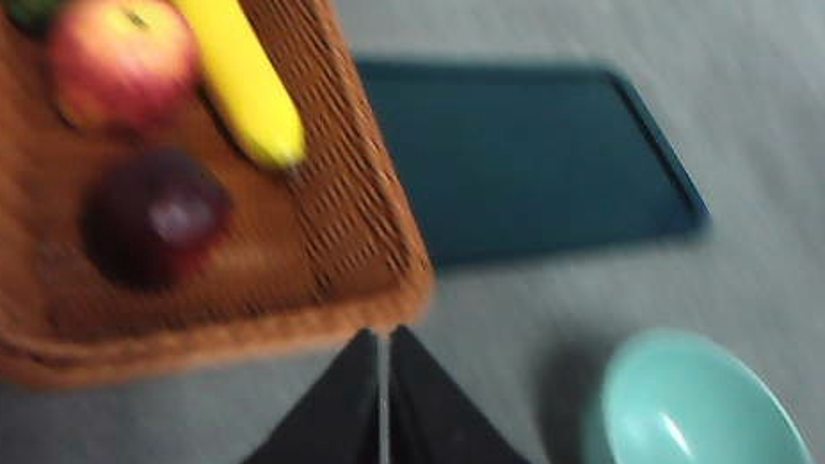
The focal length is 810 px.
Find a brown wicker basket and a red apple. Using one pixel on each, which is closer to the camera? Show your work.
Brown wicker basket: at (8, 326), depth ≈ 29.3 cm
Red apple: at (120, 54), depth ≈ 37.4 cm
Depths: 29.3 < 37.4
Closer: brown wicker basket
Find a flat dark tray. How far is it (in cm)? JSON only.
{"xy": [523, 157], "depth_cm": 54.7}
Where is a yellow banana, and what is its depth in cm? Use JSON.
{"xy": [207, 8], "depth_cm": 43.7}
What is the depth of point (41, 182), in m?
0.390
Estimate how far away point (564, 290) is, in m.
0.492
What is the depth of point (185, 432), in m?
0.357
